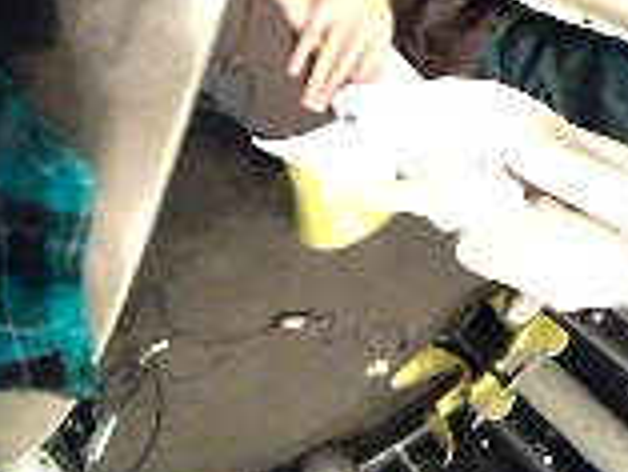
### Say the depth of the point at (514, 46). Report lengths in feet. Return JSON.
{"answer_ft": 1.0}

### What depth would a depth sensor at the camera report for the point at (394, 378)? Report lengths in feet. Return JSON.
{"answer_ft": 7.7}

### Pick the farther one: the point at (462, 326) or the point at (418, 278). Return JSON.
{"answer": "point at (462, 326)"}

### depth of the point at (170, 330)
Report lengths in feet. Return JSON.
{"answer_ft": 3.6}

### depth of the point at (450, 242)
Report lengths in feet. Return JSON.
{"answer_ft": 5.5}

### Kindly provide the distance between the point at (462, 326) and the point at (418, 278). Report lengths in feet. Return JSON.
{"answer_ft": 4.1}

